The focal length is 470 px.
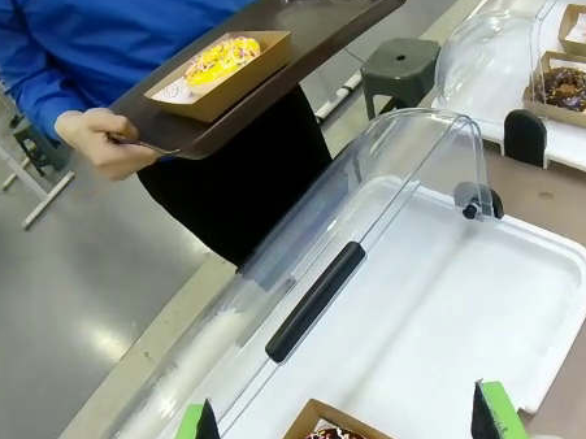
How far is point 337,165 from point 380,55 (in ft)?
4.813

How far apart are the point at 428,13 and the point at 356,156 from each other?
2.608 meters

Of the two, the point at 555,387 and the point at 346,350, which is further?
the point at 346,350

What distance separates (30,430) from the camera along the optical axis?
175.8 centimetres

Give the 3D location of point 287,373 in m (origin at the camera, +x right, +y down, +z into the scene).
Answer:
(-0.007, 0.163, 0.482)

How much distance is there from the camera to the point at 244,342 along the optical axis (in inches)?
12.13

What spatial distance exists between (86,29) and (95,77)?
0.074 metres

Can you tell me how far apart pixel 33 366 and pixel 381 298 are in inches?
84.01

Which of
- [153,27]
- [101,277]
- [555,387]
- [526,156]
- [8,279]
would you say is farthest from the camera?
[8,279]

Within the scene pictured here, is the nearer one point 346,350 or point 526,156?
point 346,350

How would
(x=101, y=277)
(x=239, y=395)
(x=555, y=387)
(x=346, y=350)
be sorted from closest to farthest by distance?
(x=239, y=395) → (x=555, y=387) → (x=346, y=350) → (x=101, y=277)

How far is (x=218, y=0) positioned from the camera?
0.630 meters

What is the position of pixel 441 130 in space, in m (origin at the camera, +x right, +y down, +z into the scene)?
(0.120, -0.074, 0.367)

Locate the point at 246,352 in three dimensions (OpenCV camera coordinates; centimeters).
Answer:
(-3.2, 8.7, 30.1)

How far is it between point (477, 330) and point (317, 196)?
8.33 inches

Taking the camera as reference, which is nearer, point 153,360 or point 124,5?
point 124,5

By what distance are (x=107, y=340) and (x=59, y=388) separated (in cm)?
33.6

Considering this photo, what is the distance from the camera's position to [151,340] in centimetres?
180.2

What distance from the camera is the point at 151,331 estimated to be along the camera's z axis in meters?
1.861

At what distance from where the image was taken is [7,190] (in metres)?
3.342

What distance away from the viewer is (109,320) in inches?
78.35

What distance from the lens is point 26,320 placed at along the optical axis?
222.5 cm

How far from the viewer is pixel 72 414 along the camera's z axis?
1.734 m
